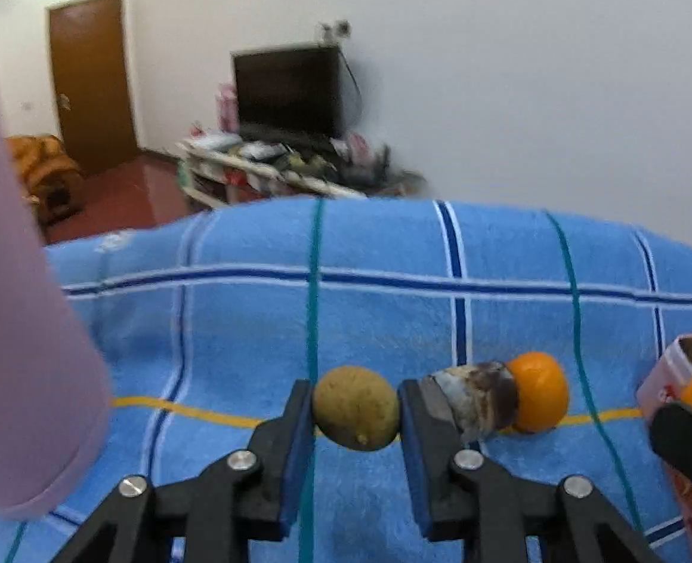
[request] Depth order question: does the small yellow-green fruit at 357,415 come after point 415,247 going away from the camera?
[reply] No.
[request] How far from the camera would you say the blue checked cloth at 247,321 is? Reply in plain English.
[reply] The z-distance from the camera to the blue checked cloth at 247,321 is 19.6 centimetres.
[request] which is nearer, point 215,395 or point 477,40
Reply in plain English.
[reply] Of the two, point 215,395 and point 477,40, the one nearest the camera is point 215,395.
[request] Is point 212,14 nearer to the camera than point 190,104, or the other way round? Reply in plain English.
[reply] Comparing point 190,104 with point 212,14, the nearer to the camera is point 212,14.
